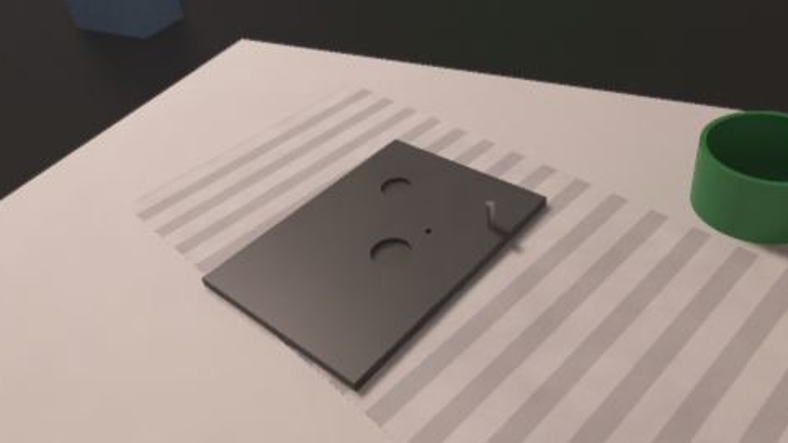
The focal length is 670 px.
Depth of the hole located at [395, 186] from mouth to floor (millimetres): 4 mm
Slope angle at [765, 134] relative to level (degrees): 90°
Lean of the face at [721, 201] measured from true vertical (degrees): 1°
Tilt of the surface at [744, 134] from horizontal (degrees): 90°
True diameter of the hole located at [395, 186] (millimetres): 26 mm
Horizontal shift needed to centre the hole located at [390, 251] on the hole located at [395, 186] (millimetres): 80 mm
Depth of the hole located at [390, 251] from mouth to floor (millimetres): 5 mm
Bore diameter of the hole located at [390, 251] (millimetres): 31 mm
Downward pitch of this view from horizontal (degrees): 39°
